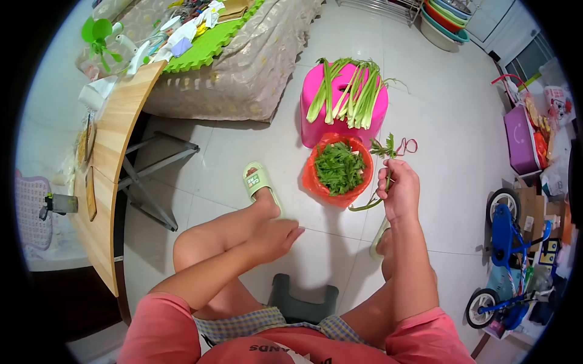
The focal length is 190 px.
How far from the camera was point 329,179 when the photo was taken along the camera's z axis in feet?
1.930

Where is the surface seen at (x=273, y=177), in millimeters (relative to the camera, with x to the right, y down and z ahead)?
(-117, -22, 796)

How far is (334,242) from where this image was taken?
2.477 ft

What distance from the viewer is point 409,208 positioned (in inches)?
9.53

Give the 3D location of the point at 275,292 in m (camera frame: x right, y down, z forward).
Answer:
(-0.097, 0.429, 0.631)

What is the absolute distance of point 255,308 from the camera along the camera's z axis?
38.1cm

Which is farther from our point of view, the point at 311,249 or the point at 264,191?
the point at 311,249

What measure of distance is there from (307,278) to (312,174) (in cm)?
47.4

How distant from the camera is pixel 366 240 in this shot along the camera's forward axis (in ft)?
2.411

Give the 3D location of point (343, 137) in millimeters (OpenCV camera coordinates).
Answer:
(144, -153, 610)

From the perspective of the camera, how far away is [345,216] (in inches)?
30.08

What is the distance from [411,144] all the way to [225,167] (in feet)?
2.956

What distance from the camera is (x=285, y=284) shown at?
67.5 cm

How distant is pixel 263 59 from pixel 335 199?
514 mm

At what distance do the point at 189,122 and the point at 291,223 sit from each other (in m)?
0.844

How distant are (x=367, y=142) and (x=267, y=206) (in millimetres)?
430

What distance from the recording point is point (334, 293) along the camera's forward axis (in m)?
0.680

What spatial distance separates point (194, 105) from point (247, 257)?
2.281ft

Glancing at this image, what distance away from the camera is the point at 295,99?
83.6 centimetres
